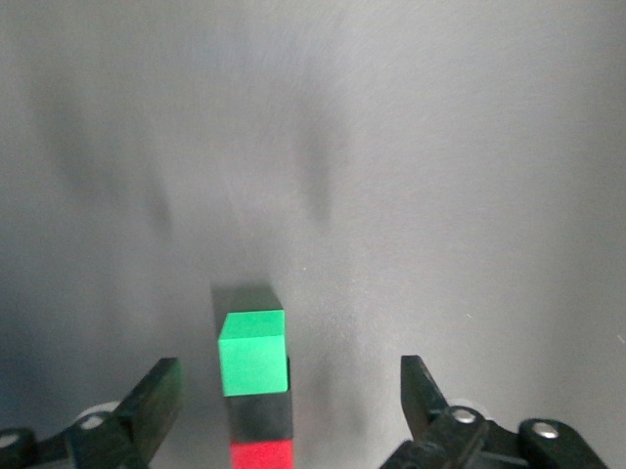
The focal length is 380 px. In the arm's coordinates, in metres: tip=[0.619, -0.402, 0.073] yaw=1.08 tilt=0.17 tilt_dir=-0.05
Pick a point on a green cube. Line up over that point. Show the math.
Green cube: pixel (252, 339)
Where the gripper would land: (290, 308)
Error right in the picture ≈ -0.020 m
Error up in the picture ≈ 0.002 m
Picture right, in the arm's axes = (cos(yaw), sin(yaw)) = (cos(1.08), sin(1.08)) = (0.471, 0.882)
Picture up, in the arm's axes = (-sin(yaw), cos(yaw)) = (-0.882, 0.471)
Move = error right * picture right + error up * picture up = -0.020 * (0.471, 0.882) + 0.002 * (-0.882, 0.471) = (-0.011, -0.017) m
Goal = tip + move = (0.619, -0.402) + (-0.011, -0.017) = (0.608, -0.419) m
Length of the move = sqrt((-0.011)^2 + (-0.017)^2) = 0.02025 m
Lined up before the move (within 0.02 m)? 0.02025 >= 0.02, so no
